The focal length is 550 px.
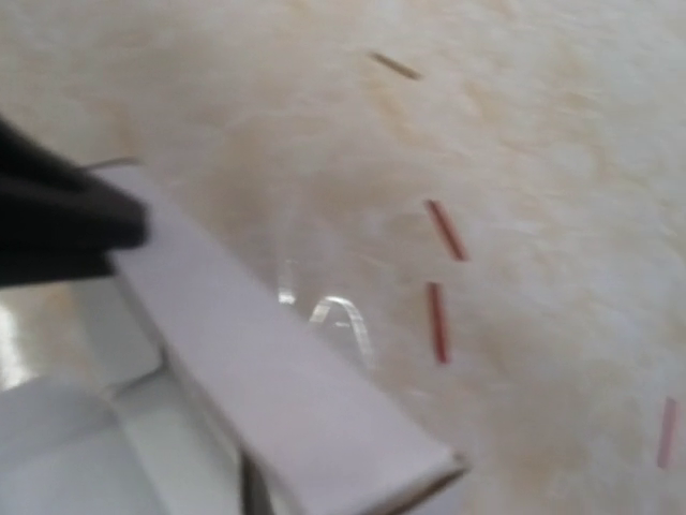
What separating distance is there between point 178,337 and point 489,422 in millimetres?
195

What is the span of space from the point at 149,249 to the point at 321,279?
0.16m

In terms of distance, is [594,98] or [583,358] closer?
[583,358]

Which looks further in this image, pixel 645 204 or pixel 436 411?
pixel 645 204

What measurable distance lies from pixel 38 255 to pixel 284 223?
0.592 ft

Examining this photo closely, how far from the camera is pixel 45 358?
243 millimetres

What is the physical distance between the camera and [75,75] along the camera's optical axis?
301mm

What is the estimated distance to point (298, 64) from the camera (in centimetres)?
30.6

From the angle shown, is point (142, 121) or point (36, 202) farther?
point (142, 121)

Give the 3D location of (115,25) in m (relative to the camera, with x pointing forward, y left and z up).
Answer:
(0.315, 0.140, 0.146)

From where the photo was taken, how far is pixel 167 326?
0.09 meters

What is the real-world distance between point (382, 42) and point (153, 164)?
0.15 meters

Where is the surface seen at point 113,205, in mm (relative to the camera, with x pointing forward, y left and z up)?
(107, 46, 11)

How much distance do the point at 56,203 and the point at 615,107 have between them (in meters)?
0.32

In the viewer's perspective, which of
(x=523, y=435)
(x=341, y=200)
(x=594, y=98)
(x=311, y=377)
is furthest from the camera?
(x=594, y=98)

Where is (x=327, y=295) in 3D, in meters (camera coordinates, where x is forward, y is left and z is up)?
(0.260, 0.005, -0.018)

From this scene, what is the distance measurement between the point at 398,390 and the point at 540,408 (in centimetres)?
6.9

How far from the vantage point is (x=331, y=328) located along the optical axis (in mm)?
254

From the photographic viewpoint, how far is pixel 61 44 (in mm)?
309

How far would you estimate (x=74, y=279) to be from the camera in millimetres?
101

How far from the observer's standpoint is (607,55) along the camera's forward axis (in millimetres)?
319

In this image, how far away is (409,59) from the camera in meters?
0.31

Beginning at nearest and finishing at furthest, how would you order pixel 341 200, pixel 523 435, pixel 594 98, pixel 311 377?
pixel 311 377
pixel 523 435
pixel 341 200
pixel 594 98
